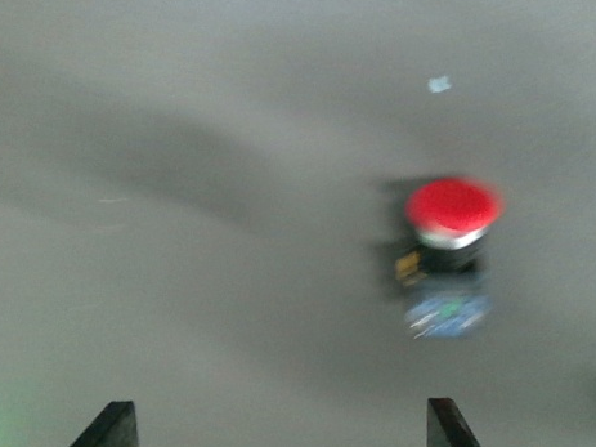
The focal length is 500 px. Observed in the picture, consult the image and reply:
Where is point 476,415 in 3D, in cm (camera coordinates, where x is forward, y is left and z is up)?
(32.5, -12.0, -12.9)

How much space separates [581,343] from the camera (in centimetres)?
28.4

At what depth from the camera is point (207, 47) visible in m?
0.220

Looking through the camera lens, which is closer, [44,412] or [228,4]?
[228,4]

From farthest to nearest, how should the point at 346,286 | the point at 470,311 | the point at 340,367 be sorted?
the point at 340,367 > the point at 346,286 > the point at 470,311

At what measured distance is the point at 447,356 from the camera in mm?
300

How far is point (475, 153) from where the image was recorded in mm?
232

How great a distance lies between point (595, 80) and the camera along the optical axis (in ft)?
0.686

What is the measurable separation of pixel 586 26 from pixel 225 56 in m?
0.149

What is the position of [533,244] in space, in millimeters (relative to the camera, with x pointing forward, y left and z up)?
(254, -122, -11)

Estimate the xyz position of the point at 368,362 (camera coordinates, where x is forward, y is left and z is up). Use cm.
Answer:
(30.9, -4.5, -8.7)

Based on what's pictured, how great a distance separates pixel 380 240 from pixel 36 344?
0.780ft

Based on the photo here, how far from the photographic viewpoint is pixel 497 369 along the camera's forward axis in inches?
11.85

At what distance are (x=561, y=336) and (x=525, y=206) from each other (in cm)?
9.4

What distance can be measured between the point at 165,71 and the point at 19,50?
2.60 inches

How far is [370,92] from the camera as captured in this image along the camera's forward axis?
222mm

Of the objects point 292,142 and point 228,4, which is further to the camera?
point 292,142

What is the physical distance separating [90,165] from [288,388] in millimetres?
185

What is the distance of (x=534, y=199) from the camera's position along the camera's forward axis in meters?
0.240

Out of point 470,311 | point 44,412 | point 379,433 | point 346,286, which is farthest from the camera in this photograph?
point 44,412

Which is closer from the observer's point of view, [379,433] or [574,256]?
[574,256]

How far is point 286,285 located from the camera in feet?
0.930

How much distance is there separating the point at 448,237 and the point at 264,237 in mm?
96
